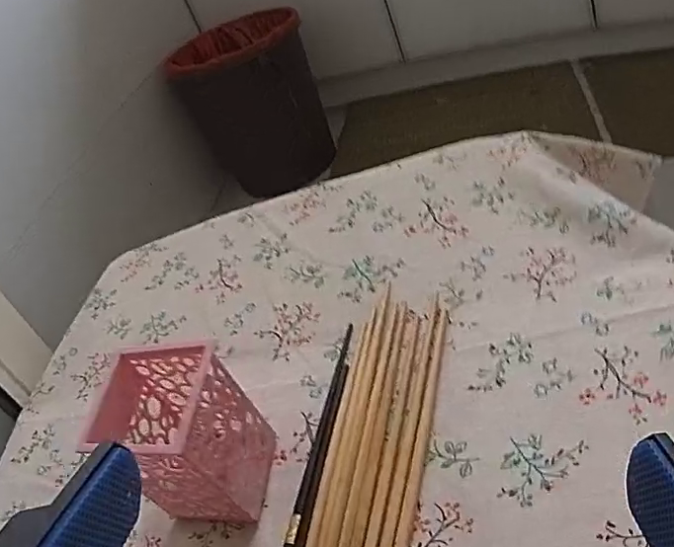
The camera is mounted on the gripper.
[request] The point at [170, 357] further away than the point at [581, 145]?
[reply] no
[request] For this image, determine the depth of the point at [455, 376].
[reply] around 15.5 inches
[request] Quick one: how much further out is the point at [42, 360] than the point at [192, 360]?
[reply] around 9.1 inches
